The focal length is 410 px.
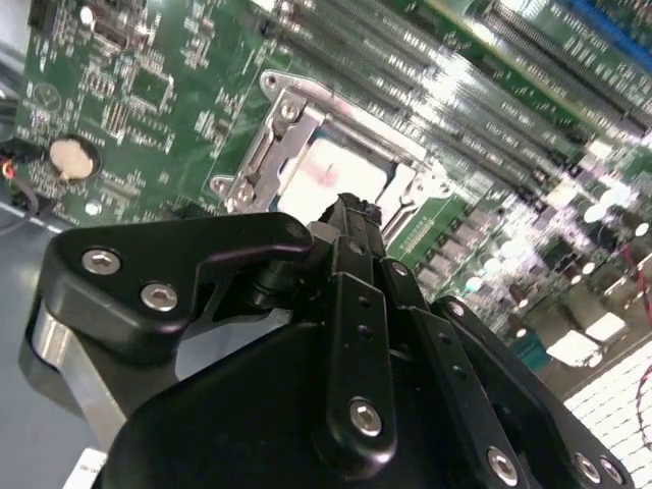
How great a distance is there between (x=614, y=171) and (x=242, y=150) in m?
0.174

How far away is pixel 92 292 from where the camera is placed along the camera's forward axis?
0.064 metres

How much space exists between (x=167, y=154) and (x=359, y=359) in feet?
0.516

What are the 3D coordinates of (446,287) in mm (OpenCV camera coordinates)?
(68, 25, 225)

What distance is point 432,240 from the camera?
0.210m

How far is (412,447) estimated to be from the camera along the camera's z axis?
6.9 centimetres

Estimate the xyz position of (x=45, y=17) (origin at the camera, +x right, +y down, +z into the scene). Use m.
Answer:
(-0.114, -0.092, 0.163)

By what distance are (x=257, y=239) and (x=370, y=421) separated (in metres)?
0.051

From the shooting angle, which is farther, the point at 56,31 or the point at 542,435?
the point at 56,31

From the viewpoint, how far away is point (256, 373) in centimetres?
6.9

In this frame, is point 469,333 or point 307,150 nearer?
point 469,333

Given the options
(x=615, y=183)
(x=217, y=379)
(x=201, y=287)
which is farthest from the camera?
(x=615, y=183)

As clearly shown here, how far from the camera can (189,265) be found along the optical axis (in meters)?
0.080

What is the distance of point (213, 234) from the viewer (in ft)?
0.301

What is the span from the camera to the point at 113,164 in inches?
7.73

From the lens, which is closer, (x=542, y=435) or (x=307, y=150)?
(x=542, y=435)

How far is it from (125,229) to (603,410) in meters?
0.227

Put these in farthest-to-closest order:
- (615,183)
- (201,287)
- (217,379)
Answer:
(615,183), (201,287), (217,379)

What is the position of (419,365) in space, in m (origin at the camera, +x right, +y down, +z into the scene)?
(0.021, 0.027, 0.088)

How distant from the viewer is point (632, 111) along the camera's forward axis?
164mm

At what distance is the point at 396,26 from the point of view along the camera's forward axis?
15.8 centimetres

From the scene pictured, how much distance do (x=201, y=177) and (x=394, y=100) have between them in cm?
9.8

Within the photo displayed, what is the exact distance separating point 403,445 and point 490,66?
0.507 feet
